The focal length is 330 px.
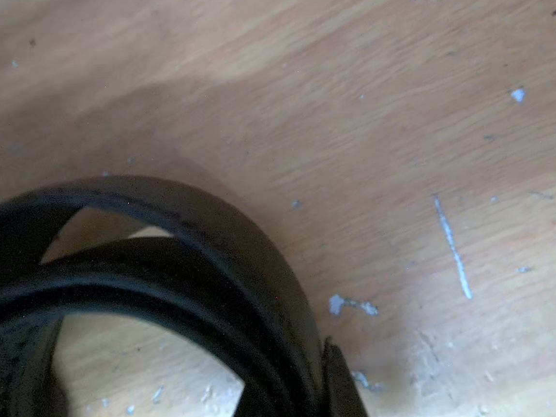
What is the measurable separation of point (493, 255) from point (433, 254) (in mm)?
19

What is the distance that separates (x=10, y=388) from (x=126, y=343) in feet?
0.11

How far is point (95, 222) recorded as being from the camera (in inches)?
4.49

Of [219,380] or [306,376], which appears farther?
[219,380]

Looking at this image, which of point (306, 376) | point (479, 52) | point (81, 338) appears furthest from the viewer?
point (81, 338)

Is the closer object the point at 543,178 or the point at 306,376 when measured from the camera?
the point at 306,376

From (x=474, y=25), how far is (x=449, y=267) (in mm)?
74

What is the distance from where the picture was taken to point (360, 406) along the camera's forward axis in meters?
0.07

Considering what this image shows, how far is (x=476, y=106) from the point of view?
10.3cm

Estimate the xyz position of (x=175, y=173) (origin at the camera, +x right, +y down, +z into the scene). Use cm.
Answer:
(-3.6, -1.2, 11.5)

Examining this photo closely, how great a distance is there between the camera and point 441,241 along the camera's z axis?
106 millimetres

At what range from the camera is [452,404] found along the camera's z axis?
0.11 metres

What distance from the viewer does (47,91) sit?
0.12m

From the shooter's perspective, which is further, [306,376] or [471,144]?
[471,144]

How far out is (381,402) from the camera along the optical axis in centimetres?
11.1

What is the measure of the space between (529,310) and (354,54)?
0.10 m

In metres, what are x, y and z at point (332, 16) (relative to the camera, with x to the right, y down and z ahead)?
(0.019, -0.061, 0.106)

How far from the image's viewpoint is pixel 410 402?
11.0cm

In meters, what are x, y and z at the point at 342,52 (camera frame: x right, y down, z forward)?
(0.022, -0.050, 0.106)

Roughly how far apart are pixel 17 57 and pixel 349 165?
0.419 feet

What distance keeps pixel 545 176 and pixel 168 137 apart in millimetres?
125

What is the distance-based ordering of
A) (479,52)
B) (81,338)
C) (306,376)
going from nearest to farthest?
1. (306,376)
2. (479,52)
3. (81,338)

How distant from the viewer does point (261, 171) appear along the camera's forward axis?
0.11 meters
